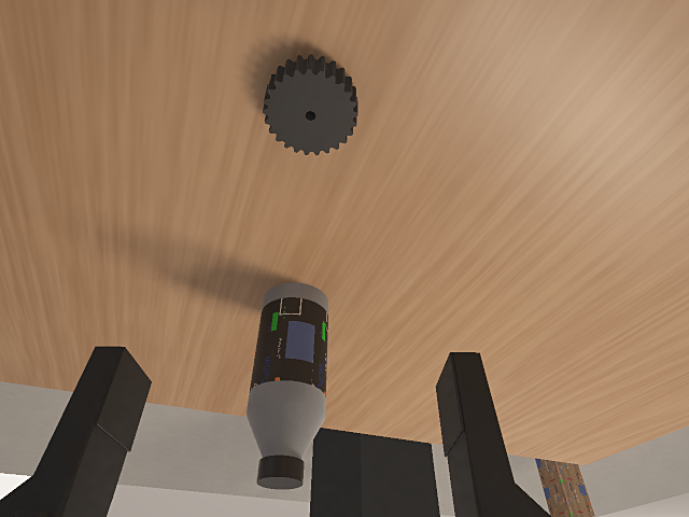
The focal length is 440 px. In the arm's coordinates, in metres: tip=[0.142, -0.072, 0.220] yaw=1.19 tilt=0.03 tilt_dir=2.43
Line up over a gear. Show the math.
Gear: at (310, 105)
Going straight down, the gripper lands at: (315, 99)
Gap right in the image ≈ -0.001 m
Gap up in the image ≈ 0.006 m
Image right, in the arm's axes = (cos(yaw), sin(yaw)) = (cos(1.19), sin(1.19)) = (0.372, 0.928)
Image up, in the arm's axes = (-sin(yaw), cos(yaw)) = (-0.928, 0.372)
Move = gap right × image right + gap up × image up = -0.001 × (0.372, 0.928) + 0.006 × (-0.928, 0.372) = (-0.006, 0.001) m
Goal = tip + move = (0.142, -0.072) + (-0.006, 0.001) = (0.136, -0.071) m
Distance to move = √((-0.006)² + 0.001²) = 0.006 m
Lined up before the move (within 0.02 m)? 0.006 < 0.02, so yes
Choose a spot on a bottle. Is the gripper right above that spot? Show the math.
Bottle: at (289, 381)
Going straight down, the gripper lands at: (315, 99)
Gap right in the image ≈ -0.020 m
Gap up in the image ≈ -0.161 m
Image right, in the arm's axes = (cos(yaw), sin(yaw)) = (cos(1.19), sin(1.19)) = (0.372, 0.928)
Image up, in the arm's axes = (-sin(yaw), cos(yaw)) = (-0.928, 0.372)
Move = gap right × image right + gap up × image up = -0.020 × (0.372, 0.928) + (-0.161) × (-0.928, 0.372) = (0.142, -0.078) m
Goal = tip + move = (0.142, -0.072) + (0.142, -0.078) = (0.284, -0.150) m
Distance to move = √(0.142² + (-0.078)²) = 0.162 m
Lined up (within 0.02 m)? 0.162 ≥ 0.02, so no
